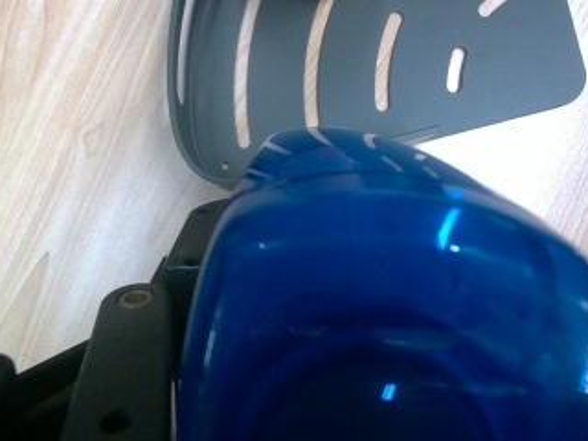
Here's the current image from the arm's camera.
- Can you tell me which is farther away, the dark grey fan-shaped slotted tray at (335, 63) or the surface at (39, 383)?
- The dark grey fan-shaped slotted tray at (335, 63).
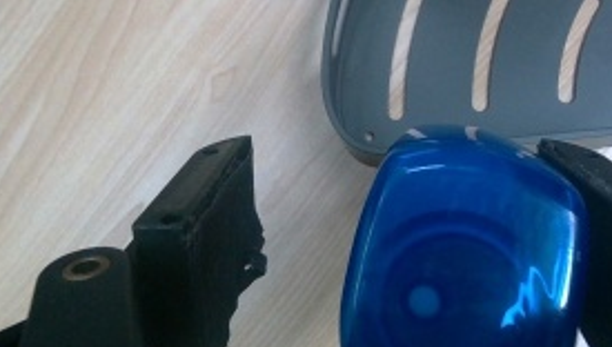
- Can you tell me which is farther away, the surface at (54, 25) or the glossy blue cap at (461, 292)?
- The surface at (54, 25).
